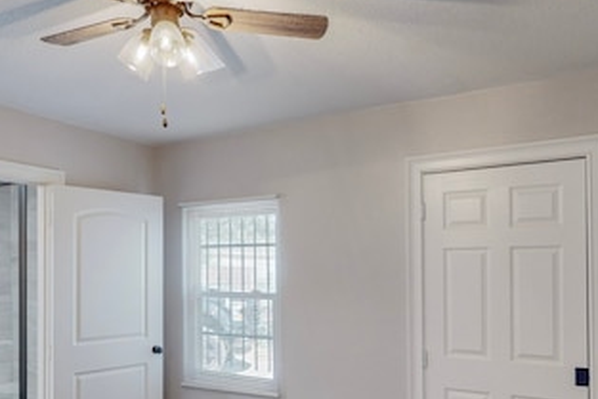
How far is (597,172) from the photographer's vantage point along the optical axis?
2.67 m

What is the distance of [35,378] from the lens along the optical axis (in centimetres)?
379

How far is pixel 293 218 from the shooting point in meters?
3.60

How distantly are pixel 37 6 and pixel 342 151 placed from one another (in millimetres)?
1843

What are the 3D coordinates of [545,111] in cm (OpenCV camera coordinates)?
(123, -42, 285)

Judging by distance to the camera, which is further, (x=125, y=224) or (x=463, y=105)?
(x=125, y=224)

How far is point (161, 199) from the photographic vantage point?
411cm

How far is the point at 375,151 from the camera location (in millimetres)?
3340

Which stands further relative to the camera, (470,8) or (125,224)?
(125,224)

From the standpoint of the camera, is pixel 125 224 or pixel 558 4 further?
pixel 125 224

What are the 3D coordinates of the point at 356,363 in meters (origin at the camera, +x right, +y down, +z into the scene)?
(0.34, 0.99, 3.26)

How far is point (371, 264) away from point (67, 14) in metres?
1.99

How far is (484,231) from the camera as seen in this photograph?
116 inches

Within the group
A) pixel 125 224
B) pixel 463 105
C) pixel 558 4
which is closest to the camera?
pixel 558 4

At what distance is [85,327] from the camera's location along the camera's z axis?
11.6 feet

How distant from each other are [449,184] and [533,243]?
55cm

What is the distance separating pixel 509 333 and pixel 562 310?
0.93 ft

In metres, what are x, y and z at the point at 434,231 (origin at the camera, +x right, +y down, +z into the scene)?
(0.75, 0.19, 3.10)

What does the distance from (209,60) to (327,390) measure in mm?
2198

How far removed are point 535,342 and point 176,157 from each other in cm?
275

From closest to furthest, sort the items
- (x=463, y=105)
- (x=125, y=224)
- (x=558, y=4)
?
(x=558, y=4), (x=463, y=105), (x=125, y=224)

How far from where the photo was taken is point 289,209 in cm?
362

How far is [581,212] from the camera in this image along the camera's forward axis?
2.71 meters
